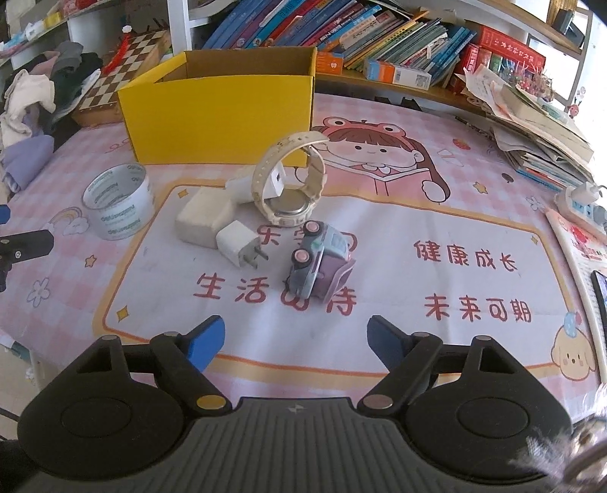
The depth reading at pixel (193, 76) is 41.9 cm.
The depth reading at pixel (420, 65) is 49.5 cm.
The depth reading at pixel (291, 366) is 18.8 cm.
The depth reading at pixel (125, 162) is 35.1 cm.
